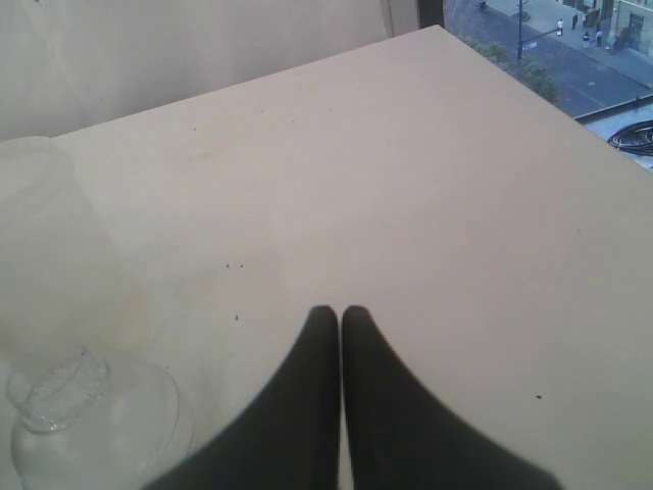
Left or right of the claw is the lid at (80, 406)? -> Should be left.
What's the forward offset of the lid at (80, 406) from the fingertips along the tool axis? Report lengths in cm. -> Estimated 11.5 cm.
